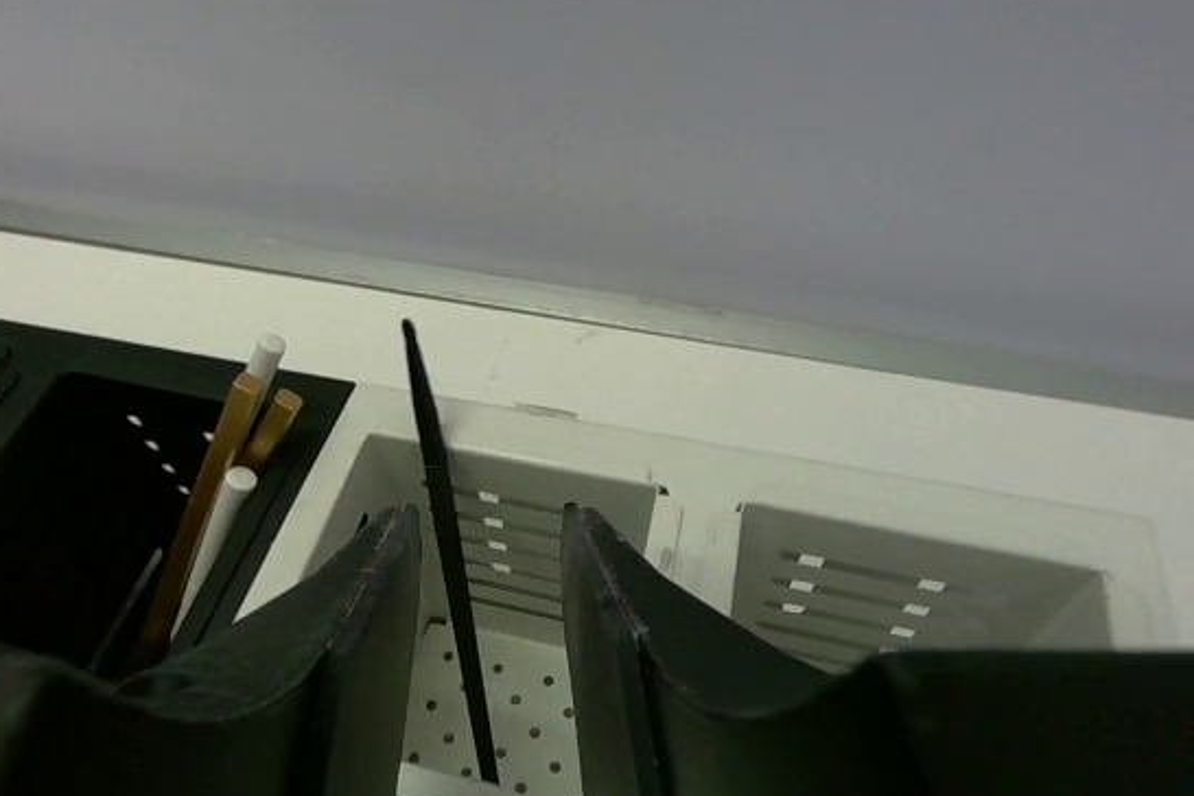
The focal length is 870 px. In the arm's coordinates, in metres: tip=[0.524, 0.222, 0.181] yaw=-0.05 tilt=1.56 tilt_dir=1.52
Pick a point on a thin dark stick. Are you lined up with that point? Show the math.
Thin dark stick: pixel (423, 405)
Going straight down, the gripper lands at: (535, 783)
Offset right in the image ≈ -0.020 m
Offset up in the image ≈ 0.061 m
Image right, in the arm's axes = (cos(yaw), sin(yaw)) = (cos(-0.05), sin(-0.05)) = (0.999, -0.050)
Image up, in the arm's axes = (-sin(yaw), cos(yaw)) = (0.050, 0.999)
Move = offset right × image right + offset up × image up = -0.020 × (0.999, -0.050) + 0.061 × (0.050, 0.999) = (-0.017, 0.062) m
Target = tip + move = (0.524, 0.222) + (-0.017, 0.062) = (0.507, 0.284) m
Length of the move = √((-0.017)² + 0.062²) = 0.064 m
Lined up (within 0.02 m)? 0.064 ≥ 0.02, so no
